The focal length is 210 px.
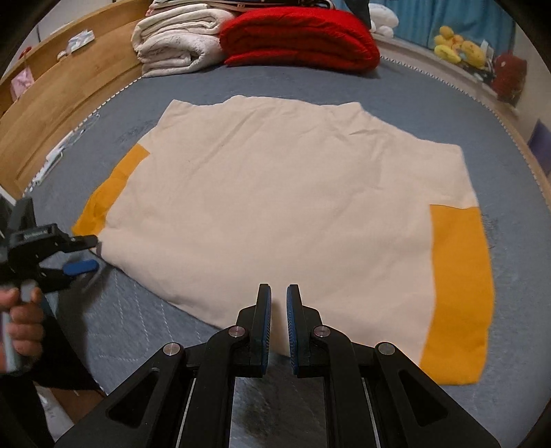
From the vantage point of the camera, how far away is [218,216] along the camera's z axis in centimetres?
24.1

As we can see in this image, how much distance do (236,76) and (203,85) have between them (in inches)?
4.64

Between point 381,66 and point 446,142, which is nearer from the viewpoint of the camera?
point 446,142

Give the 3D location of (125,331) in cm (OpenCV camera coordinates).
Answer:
(-19.5, 12.8, 20.3)

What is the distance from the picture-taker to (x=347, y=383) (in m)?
0.05

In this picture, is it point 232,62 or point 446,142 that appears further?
point 232,62

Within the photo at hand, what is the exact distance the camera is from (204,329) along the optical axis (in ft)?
0.69

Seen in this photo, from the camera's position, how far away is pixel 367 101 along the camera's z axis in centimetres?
44.8

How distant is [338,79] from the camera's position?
0.53m

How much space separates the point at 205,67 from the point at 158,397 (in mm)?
1019

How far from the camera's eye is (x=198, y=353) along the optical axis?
7.1 centimetres

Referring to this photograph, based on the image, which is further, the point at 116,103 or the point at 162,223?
the point at 116,103

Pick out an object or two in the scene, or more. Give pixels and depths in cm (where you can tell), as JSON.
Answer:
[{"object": "grey-blue quilted cover", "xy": [310, 86], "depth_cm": 49.8}, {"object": "folded red blanket", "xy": [300, 34]}]

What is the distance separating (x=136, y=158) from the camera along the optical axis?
0.31 m

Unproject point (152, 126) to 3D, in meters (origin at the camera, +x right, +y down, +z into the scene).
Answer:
(-0.331, -0.286, 0.444)

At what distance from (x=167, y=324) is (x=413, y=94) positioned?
2.926 ft

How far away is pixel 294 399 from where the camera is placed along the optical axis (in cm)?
16.7

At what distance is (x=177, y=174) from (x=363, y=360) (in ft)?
1.02
